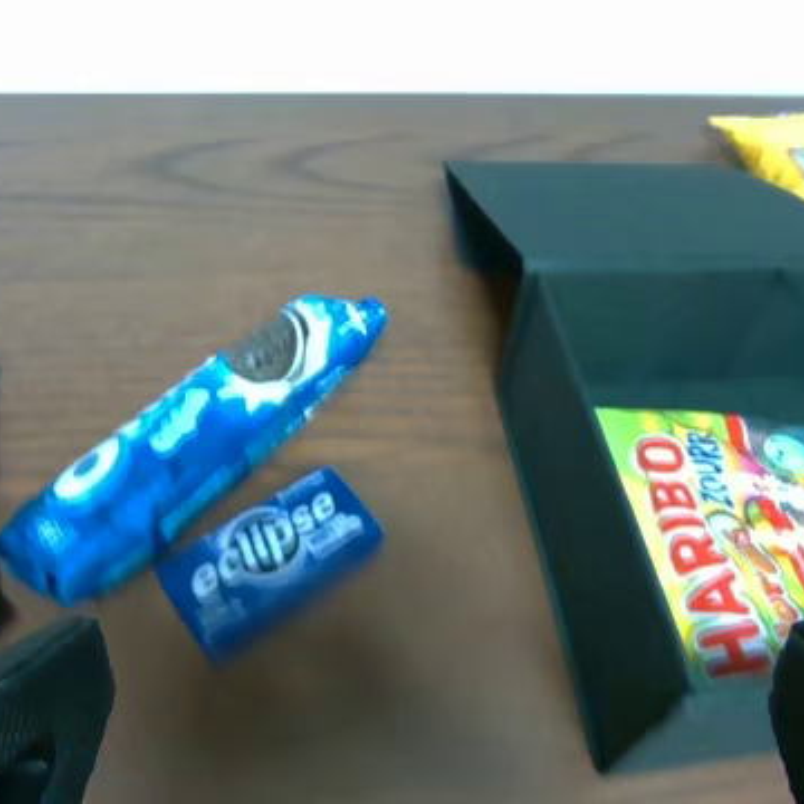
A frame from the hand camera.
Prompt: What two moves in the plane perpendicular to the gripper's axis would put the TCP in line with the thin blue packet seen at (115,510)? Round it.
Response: left: 11 cm, down: 7 cm

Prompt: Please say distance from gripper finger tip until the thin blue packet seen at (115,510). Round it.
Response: 20 cm

